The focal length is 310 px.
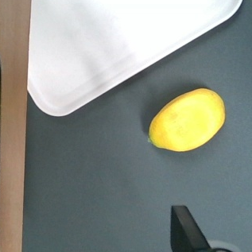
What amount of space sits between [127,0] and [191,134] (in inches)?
6.52

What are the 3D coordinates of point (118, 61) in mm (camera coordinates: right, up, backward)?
(-9, 76, -358)

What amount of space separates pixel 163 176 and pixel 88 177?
9.5 cm

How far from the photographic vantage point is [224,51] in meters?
0.341

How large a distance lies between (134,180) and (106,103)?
102 mm

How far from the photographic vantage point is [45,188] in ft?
1.349

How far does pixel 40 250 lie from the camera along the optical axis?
1.419 ft

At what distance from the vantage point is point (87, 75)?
1.204ft

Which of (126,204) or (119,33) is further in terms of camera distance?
(126,204)

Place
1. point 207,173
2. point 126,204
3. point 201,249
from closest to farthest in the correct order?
point 201,249, point 207,173, point 126,204

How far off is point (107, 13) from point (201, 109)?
6.04 inches

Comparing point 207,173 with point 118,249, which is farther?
point 118,249

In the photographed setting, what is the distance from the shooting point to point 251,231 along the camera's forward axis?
0.379m

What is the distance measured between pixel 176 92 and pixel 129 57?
69 mm

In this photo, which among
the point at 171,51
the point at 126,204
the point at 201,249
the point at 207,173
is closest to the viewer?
the point at 201,249

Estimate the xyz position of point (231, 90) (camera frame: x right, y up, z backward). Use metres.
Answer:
(0.115, 0.039, -0.349)

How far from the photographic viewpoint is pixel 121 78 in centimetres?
36.1

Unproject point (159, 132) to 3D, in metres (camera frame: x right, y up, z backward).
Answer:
(0.035, -0.006, -0.332)

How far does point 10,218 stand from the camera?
0.190 metres

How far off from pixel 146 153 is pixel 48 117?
133 mm

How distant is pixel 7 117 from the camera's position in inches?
7.06

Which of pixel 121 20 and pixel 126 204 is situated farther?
pixel 126 204

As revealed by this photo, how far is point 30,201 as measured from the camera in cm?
42.0
